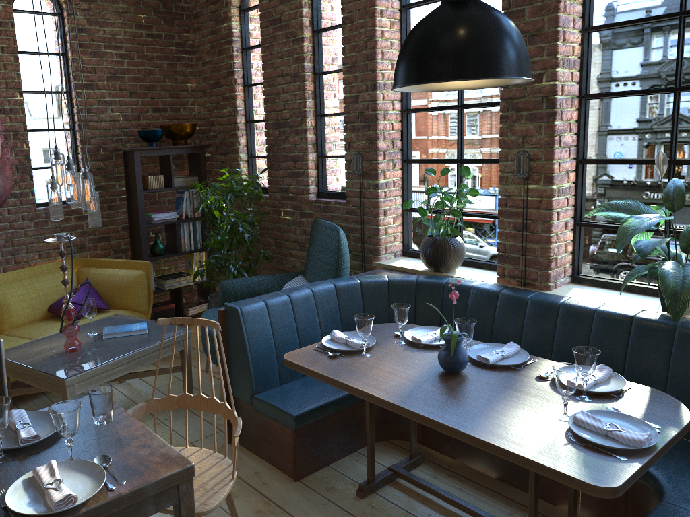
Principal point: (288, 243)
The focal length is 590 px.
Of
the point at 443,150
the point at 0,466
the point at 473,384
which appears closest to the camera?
the point at 0,466

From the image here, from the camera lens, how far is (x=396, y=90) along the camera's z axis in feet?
7.96

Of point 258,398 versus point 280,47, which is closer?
point 258,398

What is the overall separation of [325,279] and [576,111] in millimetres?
1805

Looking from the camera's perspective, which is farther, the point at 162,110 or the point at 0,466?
the point at 162,110

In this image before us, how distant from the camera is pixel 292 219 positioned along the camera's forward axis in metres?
4.79

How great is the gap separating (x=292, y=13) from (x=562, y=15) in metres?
2.07

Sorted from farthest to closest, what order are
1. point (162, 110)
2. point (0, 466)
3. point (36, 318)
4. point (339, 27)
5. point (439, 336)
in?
point (162, 110) > point (36, 318) > point (339, 27) > point (439, 336) > point (0, 466)

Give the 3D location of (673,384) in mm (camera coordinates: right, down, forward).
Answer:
(1660, 608, 2560)

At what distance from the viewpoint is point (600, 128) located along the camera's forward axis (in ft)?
10.3

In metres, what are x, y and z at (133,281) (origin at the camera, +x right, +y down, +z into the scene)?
(-1.24, 0.30, 4.74)

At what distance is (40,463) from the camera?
186 centimetres

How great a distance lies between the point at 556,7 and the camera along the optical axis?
9.64ft

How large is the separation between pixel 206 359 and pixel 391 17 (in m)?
2.73

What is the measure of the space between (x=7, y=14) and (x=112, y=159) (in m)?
1.36

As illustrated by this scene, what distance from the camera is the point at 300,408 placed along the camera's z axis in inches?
116

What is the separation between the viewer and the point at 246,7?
5.08 m

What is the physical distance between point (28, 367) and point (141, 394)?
964mm

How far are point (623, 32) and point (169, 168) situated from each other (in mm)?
3588

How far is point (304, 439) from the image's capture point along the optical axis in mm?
2968

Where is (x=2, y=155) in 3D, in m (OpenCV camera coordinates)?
(-2.23, -0.68, 4.61)

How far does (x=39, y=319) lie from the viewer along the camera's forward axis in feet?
15.2

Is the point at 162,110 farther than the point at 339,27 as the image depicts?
Yes
